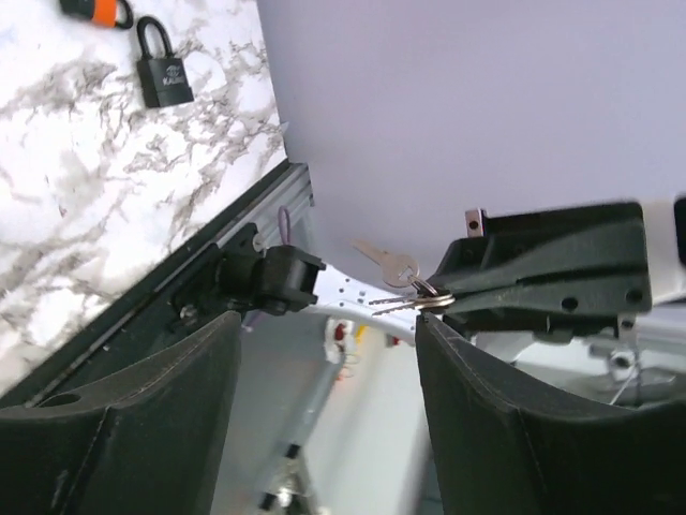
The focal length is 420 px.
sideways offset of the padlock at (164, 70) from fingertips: left 0.186 meters
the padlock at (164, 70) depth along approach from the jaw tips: 0.358 meters
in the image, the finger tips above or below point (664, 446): above
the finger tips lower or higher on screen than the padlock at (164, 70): lower
